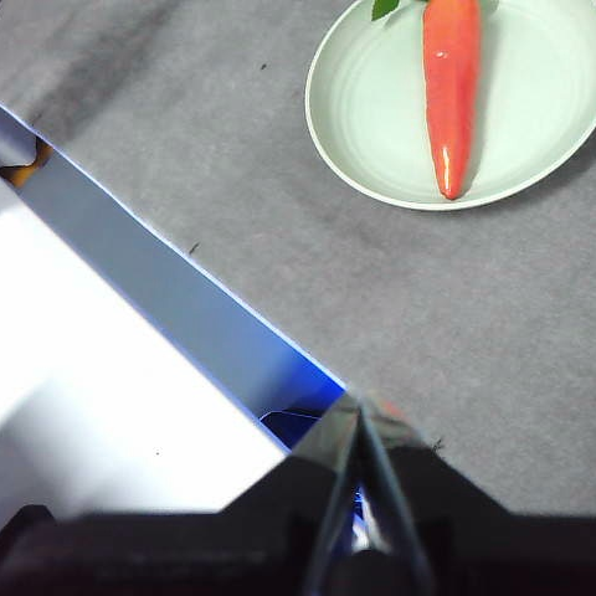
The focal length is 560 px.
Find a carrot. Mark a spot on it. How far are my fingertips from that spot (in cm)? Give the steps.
Where the fingertips would meet: pixel (360, 404), depth ≈ 13.4 cm
Carrot: pixel (451, 87), depth ≈ 34.9 cm
Forward = object depth - fingertip depth = 34.9 - 13.4 = 21.5 cm
Right of the fingertips ≈ 5.6 cm
Down from the fingertips ≈ -15.6 cm
Total distance = √(forward² + right² + down²) = √(21.5² + 5.6² + (-15.6)²) = 27.1 cm
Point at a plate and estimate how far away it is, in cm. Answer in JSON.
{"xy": [538, 87], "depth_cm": 36.6}
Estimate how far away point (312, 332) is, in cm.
35.5
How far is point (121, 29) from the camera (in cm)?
49.7
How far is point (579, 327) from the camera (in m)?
0.313
